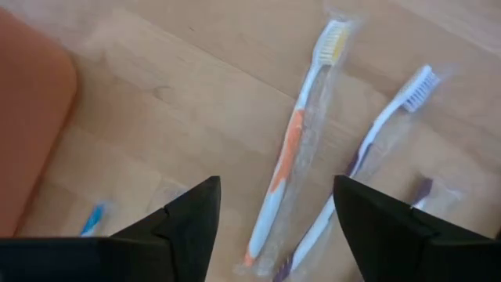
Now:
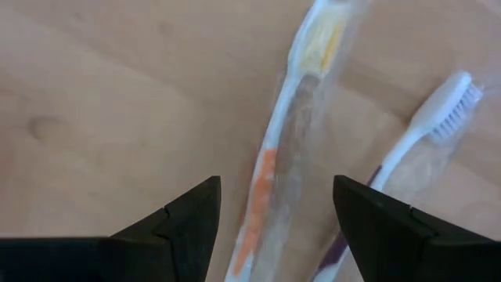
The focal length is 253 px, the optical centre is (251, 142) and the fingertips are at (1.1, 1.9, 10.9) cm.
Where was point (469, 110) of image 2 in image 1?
[431, 89]
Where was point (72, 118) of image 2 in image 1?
[180, 87]
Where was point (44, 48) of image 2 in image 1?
[170, 46]
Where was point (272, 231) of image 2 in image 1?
[299, 165]
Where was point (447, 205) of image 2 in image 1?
[418, 155]
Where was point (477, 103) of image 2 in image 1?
[437, 85]
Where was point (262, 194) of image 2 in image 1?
[293, 138]
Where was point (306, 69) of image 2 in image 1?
[323, 61]
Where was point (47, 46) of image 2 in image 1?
[172, 45]
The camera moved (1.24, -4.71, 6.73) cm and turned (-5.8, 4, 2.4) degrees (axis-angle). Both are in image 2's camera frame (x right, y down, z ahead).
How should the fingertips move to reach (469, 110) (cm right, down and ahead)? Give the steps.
In image 1: (431, 89)
Lens distortion: small
Corrected for the turn = (431, 89) rotated by (5.8, -4, -2.4) degrees = (407, 58)
Disparity in x = 407 − 469 = -62 px
Pixels from centre = 407 − 251 = 156 px
Depth = (focal length × move right − pixels from centre × move ahead) ÷ disparity = (253 × 1.24 − 156 × 6.73) ÷ (-62) = (313.72 − 1049.88) ÷ (-62) = -736.16 ÷ (-62) = 11.9 cm
Right of the camera = (x − centre x) × depth ÷ focal length = (469 − 251) × 11.9 ÷ 253 = 10.3 cm
Down from the camera = (y − centre y) × depth ÷ focal length = (110 − 142) × 11.9 ÷ 253 = -1.5 cm
From the fingertips = (right, down, depth) − fingertips = (10.3, -1.5, 11.9) − (1.1, 1.9, 10.9) = (9.2, -3.4, 1.0) cm
Would closing now pinch that exact spot? no
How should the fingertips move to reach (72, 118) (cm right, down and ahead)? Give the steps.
In image 1: (180, 87)
Lens distortion: small
Corrected for the turn = (180, 87) rotated by (5.8, -4, -2.4) degrees = (155, 61)
Disparity in x = 155 − 72 = 83 px
Pixels from centre = 155 − 251 = -96 px
Depth = (focal length × move right − pixels from centre × move ahead) ÷ disparity = (253 × 1.24 − (-96) × 6.73) ÷ 83 = (313.72 − (-646.08)) ÷ 83 = 959.8 ÷ 83 = 11.6 cm
Right of the camera = (x − centre x) × depth ÷ focal length = (72 − 251) × 11.6 ÷ 253 = -8.2 cm
Down from the camera = (y − centre y) × depth ÷ focal length = (118 − 142) × 11.6 ÷ 253 = -1.1 cm
From the fingertips = (right, down, depth) − fingertips = (-8.2, -1.1, 11.6) − (1.1, 1.9, 10.9) = (-9.3, -3.0, 0.7) cm
Would closing now pinch that exact spot? no
